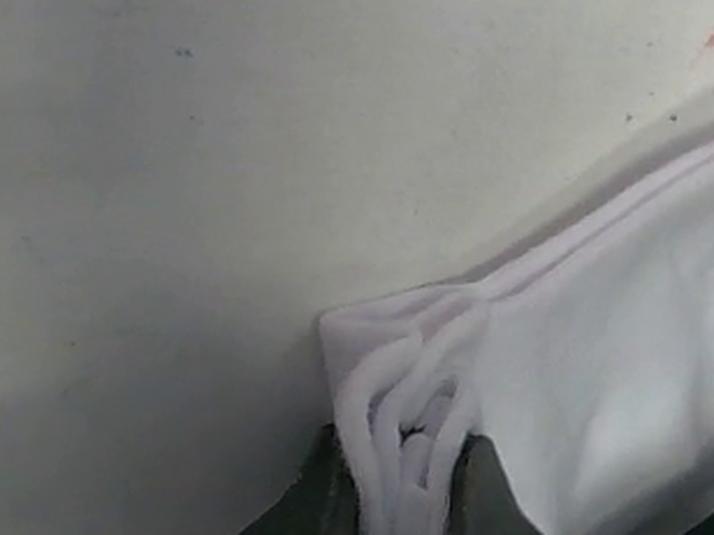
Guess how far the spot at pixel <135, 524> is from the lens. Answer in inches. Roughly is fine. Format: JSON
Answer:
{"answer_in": 5}
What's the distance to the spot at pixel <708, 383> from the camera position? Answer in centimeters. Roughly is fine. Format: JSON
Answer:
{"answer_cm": 20}
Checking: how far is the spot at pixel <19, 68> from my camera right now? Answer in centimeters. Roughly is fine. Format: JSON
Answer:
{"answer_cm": 11}
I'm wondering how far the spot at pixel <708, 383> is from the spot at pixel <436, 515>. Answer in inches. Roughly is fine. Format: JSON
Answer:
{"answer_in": 4}
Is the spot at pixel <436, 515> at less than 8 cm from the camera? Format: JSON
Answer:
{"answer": false}
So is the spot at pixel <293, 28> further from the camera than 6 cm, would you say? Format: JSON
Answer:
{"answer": true}
